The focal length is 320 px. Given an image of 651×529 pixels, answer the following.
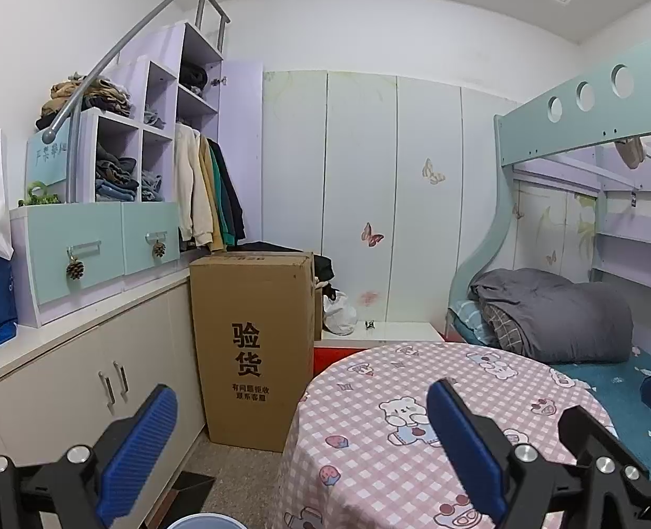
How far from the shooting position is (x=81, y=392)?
1.814 feet

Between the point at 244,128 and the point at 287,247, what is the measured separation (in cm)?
72.3

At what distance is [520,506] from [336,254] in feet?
5.818

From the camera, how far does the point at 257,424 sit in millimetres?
1210

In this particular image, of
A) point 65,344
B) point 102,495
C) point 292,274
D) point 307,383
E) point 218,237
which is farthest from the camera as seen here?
point 218,237

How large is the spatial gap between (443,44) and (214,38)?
4.639 ft

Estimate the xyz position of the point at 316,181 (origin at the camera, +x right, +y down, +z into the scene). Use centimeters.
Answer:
(-4.4, -46.3, 176.0)

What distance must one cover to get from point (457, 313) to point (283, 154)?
1.316 meters

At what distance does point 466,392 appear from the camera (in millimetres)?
507

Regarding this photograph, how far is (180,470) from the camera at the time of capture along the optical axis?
1.009 metres

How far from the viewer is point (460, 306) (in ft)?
5.676

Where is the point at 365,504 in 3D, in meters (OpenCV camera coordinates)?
(0.048, 0.250, 0.272)

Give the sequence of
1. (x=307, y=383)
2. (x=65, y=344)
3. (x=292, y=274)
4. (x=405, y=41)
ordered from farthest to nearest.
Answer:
1. (x=405, y=41)
2. (x=307, y=383)
3. (x=292, y=274)
4. (x=65, y=344)

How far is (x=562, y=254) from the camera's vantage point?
1.728 meters

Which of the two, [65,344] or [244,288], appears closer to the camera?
[65,344]

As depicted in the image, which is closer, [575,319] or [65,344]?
[65,344]

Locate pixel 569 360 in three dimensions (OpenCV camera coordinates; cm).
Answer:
(112.8, 39.9, 112.0)

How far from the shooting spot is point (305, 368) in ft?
3.855

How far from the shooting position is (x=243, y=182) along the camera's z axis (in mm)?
1695

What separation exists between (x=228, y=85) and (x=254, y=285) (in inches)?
49.08

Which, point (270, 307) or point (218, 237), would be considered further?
point (218, 237)

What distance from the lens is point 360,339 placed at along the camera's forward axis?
5.145 ft

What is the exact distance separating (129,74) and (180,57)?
33.1 cm
